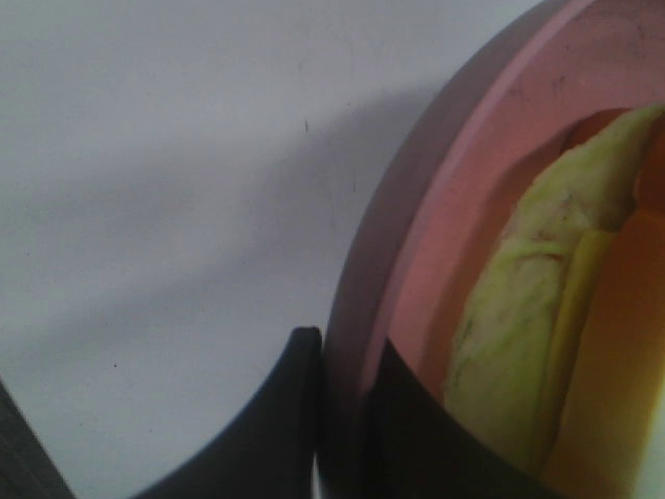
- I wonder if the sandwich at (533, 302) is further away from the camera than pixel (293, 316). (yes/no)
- no
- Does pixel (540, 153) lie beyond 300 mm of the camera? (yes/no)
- no
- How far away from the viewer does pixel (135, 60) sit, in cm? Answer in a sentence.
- From the lens, pixel (135, 60) is about 21.4 cm away.
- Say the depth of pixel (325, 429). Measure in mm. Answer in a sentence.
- In camera coordinates, pixel (325, 429) has a depth of 99 mm.
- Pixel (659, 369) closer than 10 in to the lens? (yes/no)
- yes
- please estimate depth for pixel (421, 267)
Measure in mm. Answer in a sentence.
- The camera is separated from pixel (421, 267) by 129 mm.
